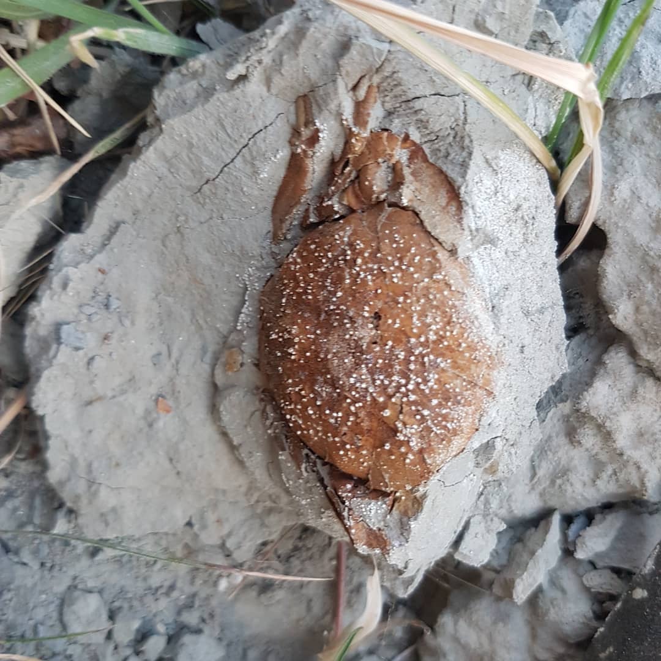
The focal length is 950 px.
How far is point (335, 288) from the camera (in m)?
0.105
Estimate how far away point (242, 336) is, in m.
0.117
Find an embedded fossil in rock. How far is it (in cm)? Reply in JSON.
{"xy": [372, 314], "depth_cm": 10.3}
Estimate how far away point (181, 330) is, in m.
0.119
